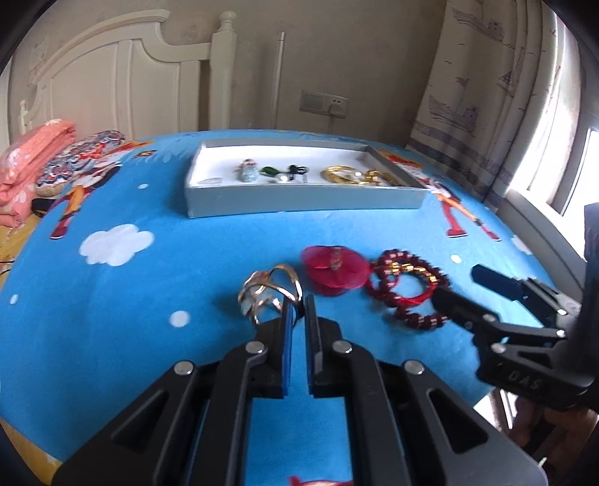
Q: How far away does pixel 250,305 sit from the point where this was shot? Say it as you would aloud.
A: One hundred thirty-four millimetres
Q: At what distance from the camera does pixel 216,344 appear? Say it as you would aloud.
A: One hundred twenty-four millimetres
Q: For pixel 131,303 and pixel 252,123, which is farther from the camera?
A: Pixel 252,123
Q: Does pixel 394,331 or pixel 393,391 sit farther from the camera?
A: Pixel 394,331
Q: Not the pixel distance, the real one: how far is pixel 393,391 from pixel 394,331? Say it as you would aloud.
A: Eighty-eight millimetres
Q: Camera distance of pixel 327,419? Say it as you would aloud.
A: Ninety-seven millimetres
Q: So how far is pixel 327,419 from pixel 216,344? Say it as you would aloud.
A: Seventy-eight millimetres
